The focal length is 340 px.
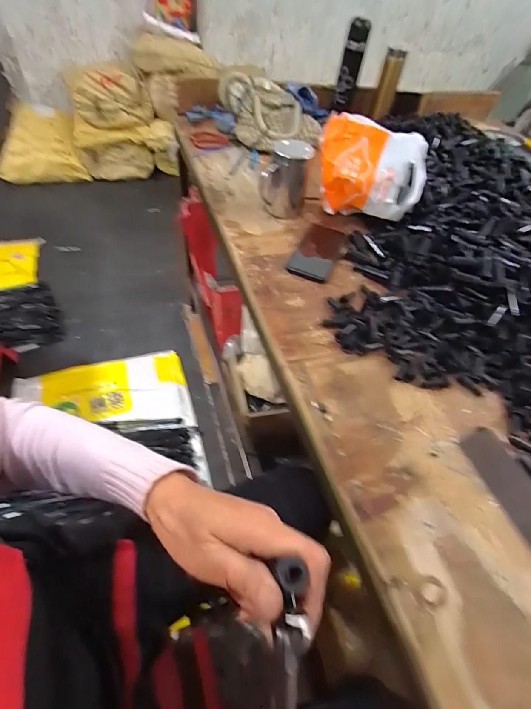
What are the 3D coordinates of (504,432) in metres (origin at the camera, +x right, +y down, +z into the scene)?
(0.302, 0.099, 0.429)

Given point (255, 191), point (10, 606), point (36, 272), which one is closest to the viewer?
point (10, 606)

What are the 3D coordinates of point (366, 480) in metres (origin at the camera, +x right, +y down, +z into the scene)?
(0.111, 0.139, 0.375)

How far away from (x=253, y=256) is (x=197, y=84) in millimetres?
644

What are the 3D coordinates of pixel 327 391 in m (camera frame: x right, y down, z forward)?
(0.082, 0.049, 0.445)

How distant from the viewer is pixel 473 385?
46.3cm

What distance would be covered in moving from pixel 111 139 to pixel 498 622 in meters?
2.366

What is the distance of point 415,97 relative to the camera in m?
1.083

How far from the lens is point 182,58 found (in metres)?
1.799

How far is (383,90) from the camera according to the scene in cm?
99.1

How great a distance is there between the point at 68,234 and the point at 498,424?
193.7cm

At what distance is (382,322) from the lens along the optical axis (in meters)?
0.515

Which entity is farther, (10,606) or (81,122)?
(81,122)

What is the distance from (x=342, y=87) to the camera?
3.167 ft

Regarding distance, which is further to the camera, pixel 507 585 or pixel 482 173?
pixel 482 173

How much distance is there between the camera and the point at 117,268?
1.620 meters

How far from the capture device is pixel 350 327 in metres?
0.502

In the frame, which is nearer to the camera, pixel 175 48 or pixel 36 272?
pixel 36 272

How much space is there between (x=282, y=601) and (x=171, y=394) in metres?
1.091

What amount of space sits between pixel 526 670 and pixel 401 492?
0.161 m

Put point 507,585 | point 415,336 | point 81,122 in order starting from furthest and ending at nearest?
point 81,122 → point 415,336 → point 507,585

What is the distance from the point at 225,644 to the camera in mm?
817

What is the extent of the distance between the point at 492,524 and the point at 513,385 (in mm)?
198
